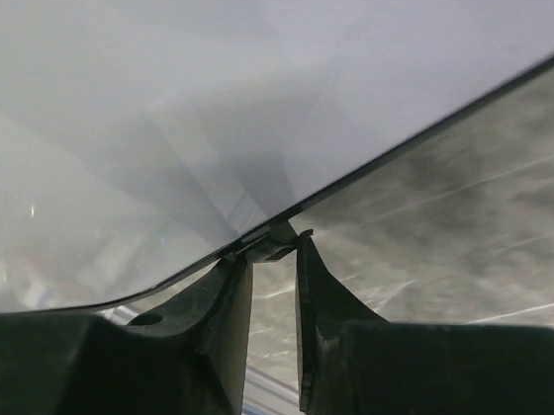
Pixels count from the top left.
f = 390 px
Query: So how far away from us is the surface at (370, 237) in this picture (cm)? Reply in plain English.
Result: The surface at (370, 237) sits 16.7 centimetres from the camera.
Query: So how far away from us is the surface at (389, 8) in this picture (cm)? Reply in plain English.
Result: The surface at (389, 8) sits 11.0 centimetres from the camera.
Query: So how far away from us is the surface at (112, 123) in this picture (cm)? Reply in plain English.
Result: The surface at (112, 123) sits 15.0 centimetres from the camera.
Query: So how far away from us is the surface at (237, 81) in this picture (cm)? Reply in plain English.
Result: The surface at (237, 81) sits 13.7 centimetres from the camera.
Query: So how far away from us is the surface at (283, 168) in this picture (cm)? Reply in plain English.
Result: The surface at (283, 168) sits 15.5 centimetres from the camera.
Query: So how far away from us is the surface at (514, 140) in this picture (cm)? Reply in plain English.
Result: The surface at (514, 140) sits 12.3 centimetres from the camera.
